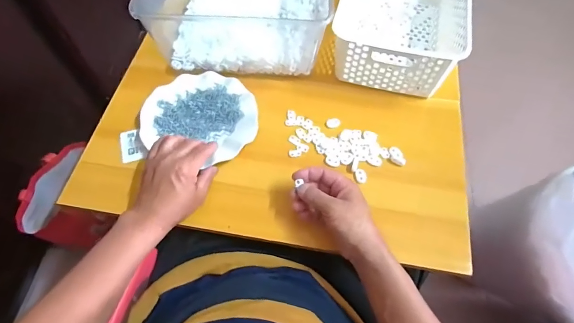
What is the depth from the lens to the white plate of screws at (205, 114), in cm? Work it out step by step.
Opposite edges: (139, 120), (257, 120)
Physical size across the line of sight ≈ 19.6 cm
Size in the image = 257 - 139 = 118 px
Focal length ≈ 350 px
Depth = focal length * physical size / size in the image = 350 * 19.6 / 118 = 58.1 cm
